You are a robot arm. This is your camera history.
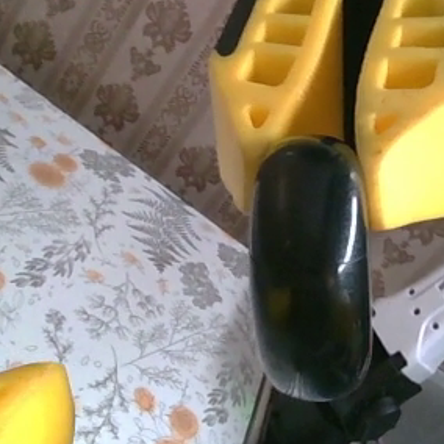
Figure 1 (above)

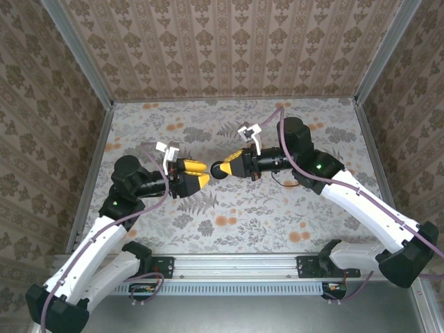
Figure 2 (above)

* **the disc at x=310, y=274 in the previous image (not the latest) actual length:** 46 mm
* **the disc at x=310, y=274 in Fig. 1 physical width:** 20 mm
